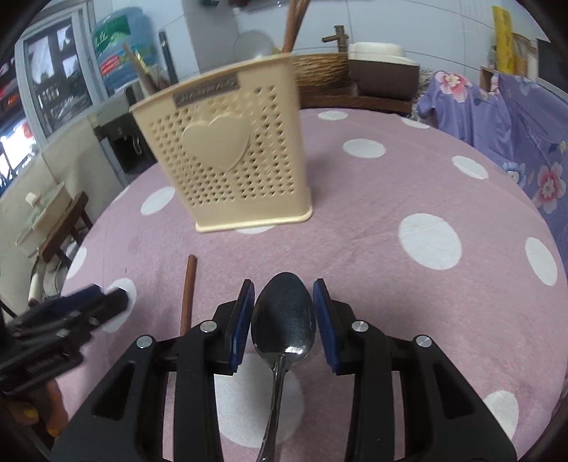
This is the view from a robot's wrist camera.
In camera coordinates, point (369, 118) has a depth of 409 mm.
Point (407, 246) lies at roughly 176 mm from the camera.
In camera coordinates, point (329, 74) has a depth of 617 mm.
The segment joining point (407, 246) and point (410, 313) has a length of 66 mm.
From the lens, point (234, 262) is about 200 mm away.
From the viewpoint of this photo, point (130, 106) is 587 mm away.
